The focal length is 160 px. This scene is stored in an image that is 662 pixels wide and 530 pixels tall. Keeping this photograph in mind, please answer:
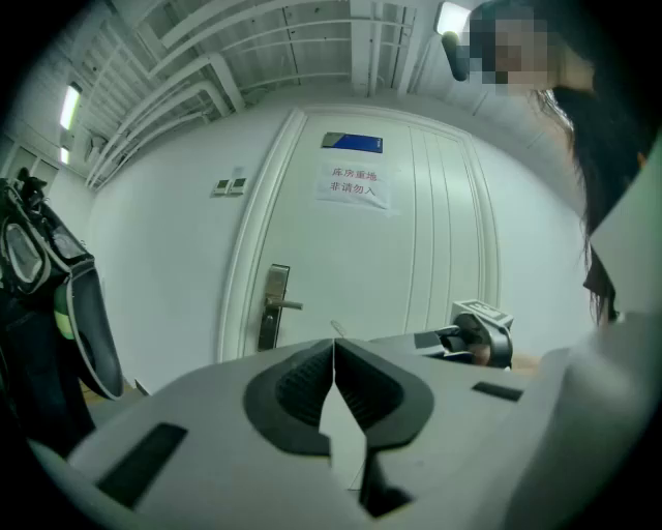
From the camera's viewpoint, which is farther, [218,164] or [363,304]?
[218,164]

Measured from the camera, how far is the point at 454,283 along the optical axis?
54.1 cm

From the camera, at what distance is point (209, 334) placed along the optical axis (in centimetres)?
54.7

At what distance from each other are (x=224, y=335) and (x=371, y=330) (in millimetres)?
579

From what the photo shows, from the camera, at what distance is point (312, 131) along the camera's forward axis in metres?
0.721

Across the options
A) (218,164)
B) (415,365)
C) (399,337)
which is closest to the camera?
(415,365)

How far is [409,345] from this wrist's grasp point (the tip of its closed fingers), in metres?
0.073

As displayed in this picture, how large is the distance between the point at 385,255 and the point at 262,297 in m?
0.501

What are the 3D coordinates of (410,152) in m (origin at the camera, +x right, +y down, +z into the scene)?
(0.410, -0.584, 0.666)

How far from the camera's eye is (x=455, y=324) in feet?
0.459

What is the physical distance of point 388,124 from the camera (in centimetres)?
71.4

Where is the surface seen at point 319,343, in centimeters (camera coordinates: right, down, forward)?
(-0.8, 5.3, 9.7)

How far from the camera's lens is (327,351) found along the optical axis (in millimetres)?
93

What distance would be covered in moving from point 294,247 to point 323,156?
48.0 cm

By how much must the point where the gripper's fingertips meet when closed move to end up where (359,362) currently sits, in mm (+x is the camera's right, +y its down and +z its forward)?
(7, 1, -33)

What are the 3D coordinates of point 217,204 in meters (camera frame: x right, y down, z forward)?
(-0.587, -0.307, 0.671)

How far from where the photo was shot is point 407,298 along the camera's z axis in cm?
54.3

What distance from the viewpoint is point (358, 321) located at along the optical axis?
0.538 meters

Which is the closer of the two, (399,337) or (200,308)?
(399,337)

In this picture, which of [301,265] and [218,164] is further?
[218,164]

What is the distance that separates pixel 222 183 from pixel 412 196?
95.7 cm

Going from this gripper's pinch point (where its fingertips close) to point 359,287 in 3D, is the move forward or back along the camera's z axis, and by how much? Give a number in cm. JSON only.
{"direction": "forward", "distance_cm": 45.0}

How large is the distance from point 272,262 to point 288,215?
0.672 feet

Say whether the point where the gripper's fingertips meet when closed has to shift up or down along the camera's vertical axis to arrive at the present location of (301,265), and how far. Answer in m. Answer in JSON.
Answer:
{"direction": "up", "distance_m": 0.047}

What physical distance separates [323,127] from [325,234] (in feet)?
2.211

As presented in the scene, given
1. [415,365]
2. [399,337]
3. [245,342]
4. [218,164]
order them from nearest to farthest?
[415,365] → [399,337] → [245,342] → [218,164]

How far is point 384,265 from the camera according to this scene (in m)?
0.569
